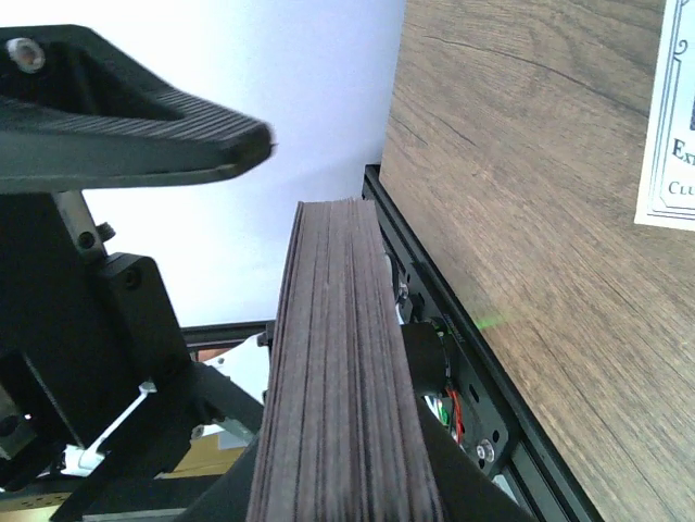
* **depth reading for the spot at pixel (174, 210):** 56.7 centimetres
* **the spot at pixel (276, 203) z-depth:** 59.9 centimetres
* **the spot at pixel (551, 467) z-depth:** 25.6 centimetres
